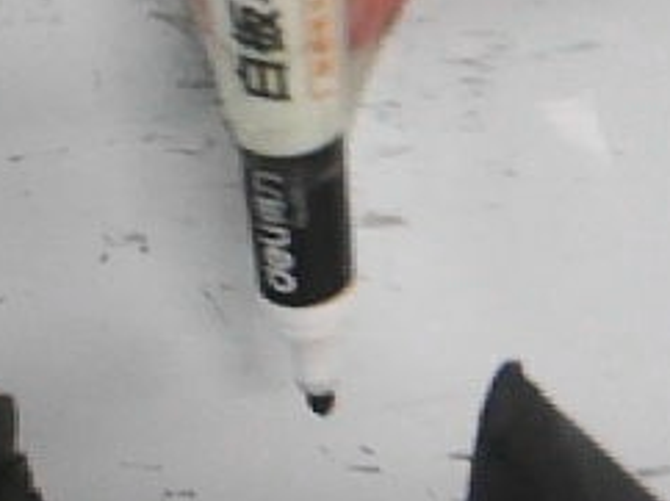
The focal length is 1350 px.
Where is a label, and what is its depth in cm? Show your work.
Pixel: (297, 195)
Opposite edges: (253, 232), (346, 219)
Span in the image = sqrt((346 - 253)^2 + (232 - 219)^2) = 94 px
Physical span: about 1.3 cm
Depth = focal length * physical span / span in the image = 1350 * 1.3 / 94 = 18.7 cm
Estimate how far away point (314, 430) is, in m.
0.246
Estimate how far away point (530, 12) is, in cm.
18.6
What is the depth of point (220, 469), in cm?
25.3
